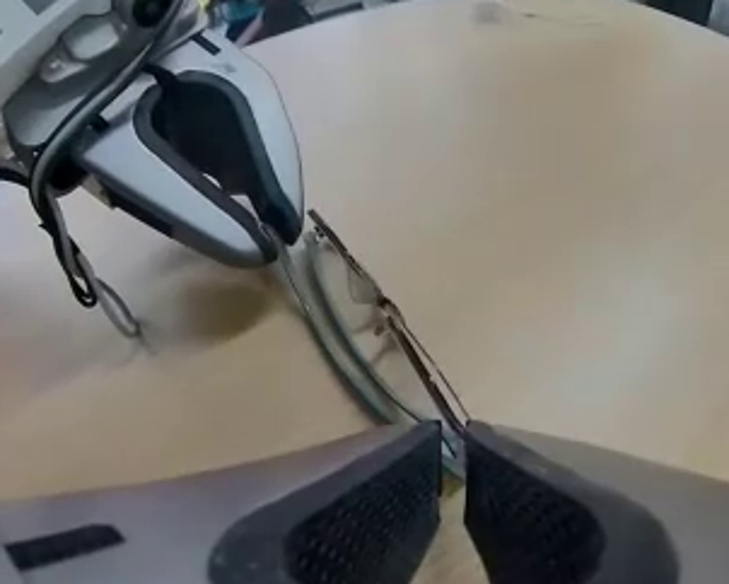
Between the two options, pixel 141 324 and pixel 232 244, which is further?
pixel 141 324

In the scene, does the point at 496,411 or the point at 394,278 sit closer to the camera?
the point at 496,411

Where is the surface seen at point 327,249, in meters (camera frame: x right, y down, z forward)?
(-0.021, -0.023, 0.208)

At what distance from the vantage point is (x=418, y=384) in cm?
15.6

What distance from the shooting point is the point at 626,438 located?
0.119 meters

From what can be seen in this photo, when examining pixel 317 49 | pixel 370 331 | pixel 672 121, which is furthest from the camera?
pixel 317 49

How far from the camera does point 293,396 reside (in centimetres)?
16.7

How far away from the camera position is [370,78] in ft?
1.060

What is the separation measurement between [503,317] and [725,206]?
0.175 m

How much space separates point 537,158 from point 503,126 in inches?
1.77

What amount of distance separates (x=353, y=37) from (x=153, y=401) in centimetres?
43.9

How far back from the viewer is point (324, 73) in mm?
348

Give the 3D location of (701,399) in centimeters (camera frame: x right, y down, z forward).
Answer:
(14.0, 5.3, 11.4)

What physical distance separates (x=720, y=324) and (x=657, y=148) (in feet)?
0.491

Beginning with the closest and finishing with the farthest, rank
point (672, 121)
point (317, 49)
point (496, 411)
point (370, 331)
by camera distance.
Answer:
point (496, 411) < point (370, 331) < point (672, 121) < point (317, 49)

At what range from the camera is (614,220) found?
17.5cm

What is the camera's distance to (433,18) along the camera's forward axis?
1.343 feet

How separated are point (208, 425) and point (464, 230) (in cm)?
16.2

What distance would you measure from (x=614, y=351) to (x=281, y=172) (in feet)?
0.568

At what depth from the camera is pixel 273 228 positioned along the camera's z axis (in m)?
0.169

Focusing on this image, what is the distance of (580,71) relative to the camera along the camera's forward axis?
0.893 feet

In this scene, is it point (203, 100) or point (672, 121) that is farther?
point (672, 121)

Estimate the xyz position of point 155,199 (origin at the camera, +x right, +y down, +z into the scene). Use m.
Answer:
(-0.088, -0.036, 0.145)
